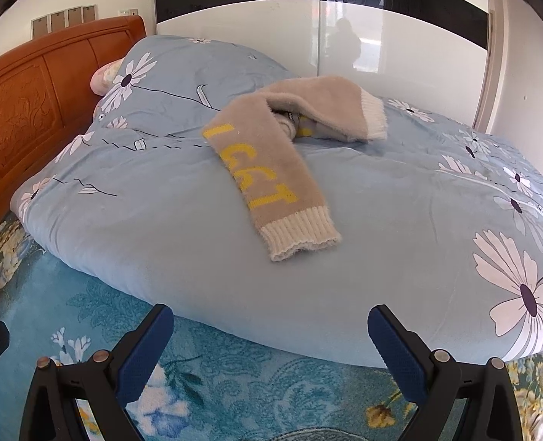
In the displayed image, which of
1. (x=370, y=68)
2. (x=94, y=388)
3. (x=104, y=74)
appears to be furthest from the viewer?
(x=370, y=68)

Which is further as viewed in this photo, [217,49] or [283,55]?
[283,55]

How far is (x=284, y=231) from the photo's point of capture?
25.8 centimetres

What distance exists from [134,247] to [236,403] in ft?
0.712

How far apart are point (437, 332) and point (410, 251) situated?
0.336 ft

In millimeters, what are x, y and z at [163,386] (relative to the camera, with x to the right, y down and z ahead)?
(-111, 168, 176)

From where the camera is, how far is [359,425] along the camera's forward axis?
0.468ft

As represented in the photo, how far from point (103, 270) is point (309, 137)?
1.576ft

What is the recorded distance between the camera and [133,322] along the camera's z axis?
231mm

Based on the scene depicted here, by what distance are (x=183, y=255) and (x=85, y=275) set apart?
0.204 m

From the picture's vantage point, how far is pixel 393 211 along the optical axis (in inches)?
11.49

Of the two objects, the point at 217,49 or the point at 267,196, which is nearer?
the point at 267,196

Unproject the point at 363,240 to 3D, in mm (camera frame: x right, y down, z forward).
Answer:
(107, 22, 258)

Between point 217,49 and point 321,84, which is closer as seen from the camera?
point 321,84

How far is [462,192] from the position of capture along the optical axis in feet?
1.063

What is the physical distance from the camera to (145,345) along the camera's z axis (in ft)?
0.245

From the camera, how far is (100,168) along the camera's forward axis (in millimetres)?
422

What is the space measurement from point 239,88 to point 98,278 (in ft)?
2.268

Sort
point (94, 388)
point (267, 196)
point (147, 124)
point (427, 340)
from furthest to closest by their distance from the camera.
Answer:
point (147, 124) > point (267, 196) > point (427, 340) > point (94, 388)

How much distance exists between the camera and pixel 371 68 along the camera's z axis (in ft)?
3.493

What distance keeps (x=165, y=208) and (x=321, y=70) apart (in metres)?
1.305

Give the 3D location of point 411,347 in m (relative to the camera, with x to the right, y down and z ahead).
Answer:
(0.053, 0.047, 0.067)

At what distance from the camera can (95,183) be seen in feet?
1.245
